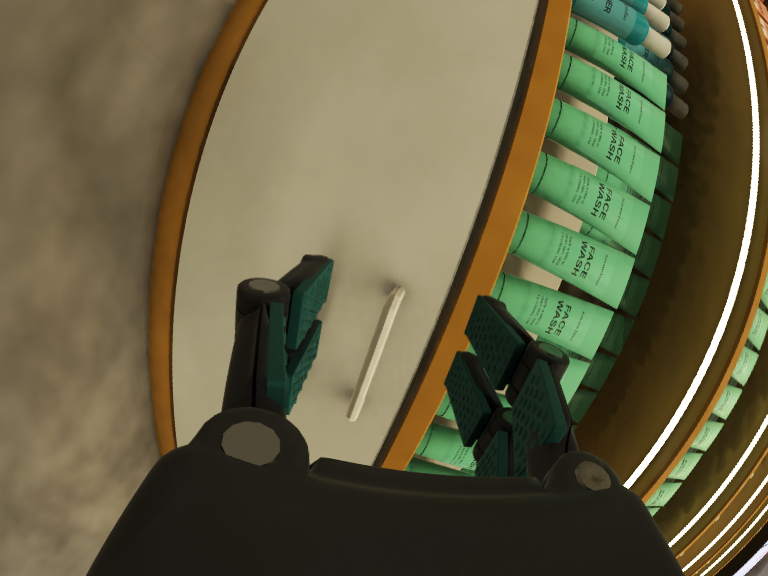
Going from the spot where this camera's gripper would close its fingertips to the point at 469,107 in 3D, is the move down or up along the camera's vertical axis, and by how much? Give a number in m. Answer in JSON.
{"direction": "up", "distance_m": 0.168}

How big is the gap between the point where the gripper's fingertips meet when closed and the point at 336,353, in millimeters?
155

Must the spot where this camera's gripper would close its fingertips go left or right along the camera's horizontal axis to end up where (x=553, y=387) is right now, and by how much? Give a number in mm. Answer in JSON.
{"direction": "right", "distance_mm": 40}

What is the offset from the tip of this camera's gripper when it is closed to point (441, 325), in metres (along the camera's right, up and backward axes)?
(0.047, -0.010, -0.141)

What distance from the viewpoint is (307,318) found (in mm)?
102

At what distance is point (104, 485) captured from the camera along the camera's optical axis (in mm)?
250

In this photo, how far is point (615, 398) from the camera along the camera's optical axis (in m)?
0.44

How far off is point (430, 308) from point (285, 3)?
1.140 feet

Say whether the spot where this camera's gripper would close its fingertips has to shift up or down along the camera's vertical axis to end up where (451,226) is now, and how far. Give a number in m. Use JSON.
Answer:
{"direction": "up", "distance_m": 0.071}

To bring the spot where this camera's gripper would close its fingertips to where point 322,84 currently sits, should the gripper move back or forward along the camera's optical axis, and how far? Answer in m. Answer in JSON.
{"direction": "forward", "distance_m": 0.099}

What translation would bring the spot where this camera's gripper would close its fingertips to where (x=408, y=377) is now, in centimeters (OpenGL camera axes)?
(1.7, -5.6, -13.5)

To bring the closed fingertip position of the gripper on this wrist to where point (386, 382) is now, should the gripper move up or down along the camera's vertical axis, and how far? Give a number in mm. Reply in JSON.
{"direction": "down", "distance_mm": 62}

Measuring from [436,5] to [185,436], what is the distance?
599mm

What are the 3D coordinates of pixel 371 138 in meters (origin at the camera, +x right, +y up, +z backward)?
(-0.010, 0.122, -0.229)

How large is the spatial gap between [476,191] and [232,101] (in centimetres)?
25.1

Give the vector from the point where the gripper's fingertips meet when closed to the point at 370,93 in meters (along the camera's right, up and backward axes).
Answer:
(-0.016, 0.186, -0.094)

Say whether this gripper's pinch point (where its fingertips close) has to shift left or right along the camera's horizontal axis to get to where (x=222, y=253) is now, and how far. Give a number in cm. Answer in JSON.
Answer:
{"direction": "left", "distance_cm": 16.3}

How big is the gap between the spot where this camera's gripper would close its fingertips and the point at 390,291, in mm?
125

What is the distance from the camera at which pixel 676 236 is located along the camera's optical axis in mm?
379

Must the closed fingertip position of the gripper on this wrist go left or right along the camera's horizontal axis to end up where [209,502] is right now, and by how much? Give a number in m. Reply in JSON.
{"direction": "left", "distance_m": 0.023}
